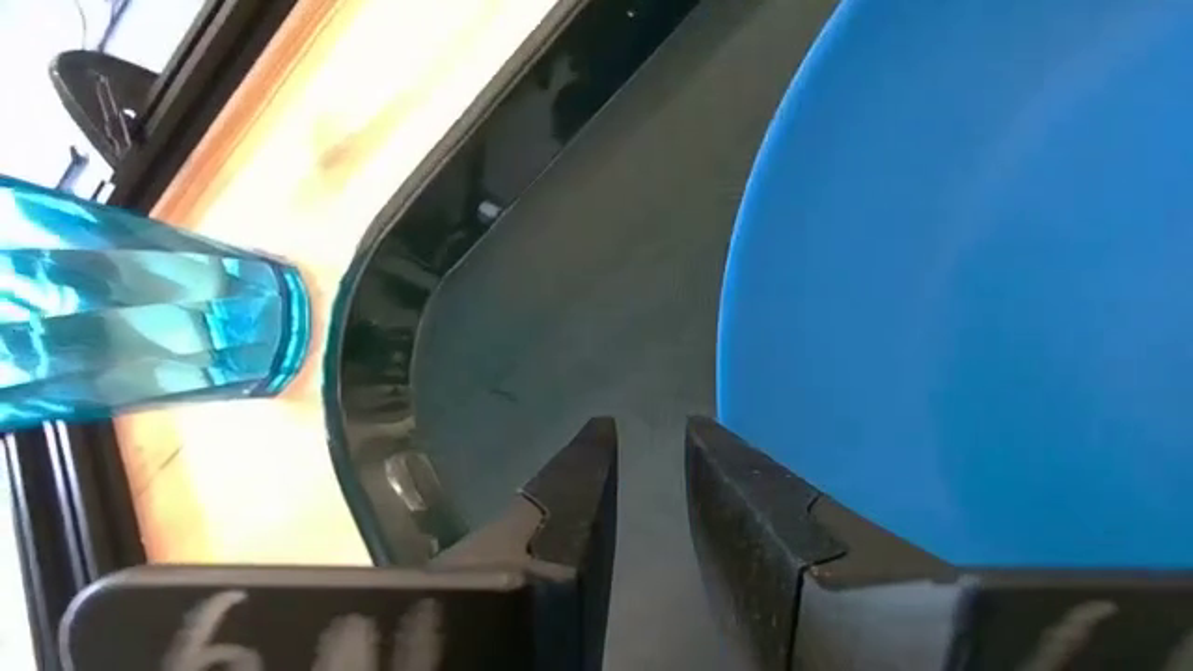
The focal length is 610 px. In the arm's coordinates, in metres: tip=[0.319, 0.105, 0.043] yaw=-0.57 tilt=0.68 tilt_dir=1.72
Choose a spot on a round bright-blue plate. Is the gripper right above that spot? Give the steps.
Round bright-blue plate: pixel (955, 356)
Going straight down, the gripper lands at: (736, 440)
Error right in the picture: about 0.050 m
Error up in the picture: about 0.018 m
Picture right, in the arm's axes = (cos(yaw), sin(yaw)) = (cos(-0.57), sin(-0.57)) = (0.842, -0.540)
Picture up, in the arm's axes = (-sin(yaw), cos(yaw)) = (0.540, 0.842)
Move = error right * picture right + error up * picture up = 0.050 * (0.842, -0.540) + 0.018 * (0.540, 0.842) = (0.052, -0.012) m
Goal = tip + move = (0.319, 0.105) + (0.052, -0.012) = (0.371, 0.093) m
Length of the move = sqrt(0.052^2 + (-0.012)^2) = 0.053 m
Lined up (within 0.02 m)? 0.053 >= 0.02, so no
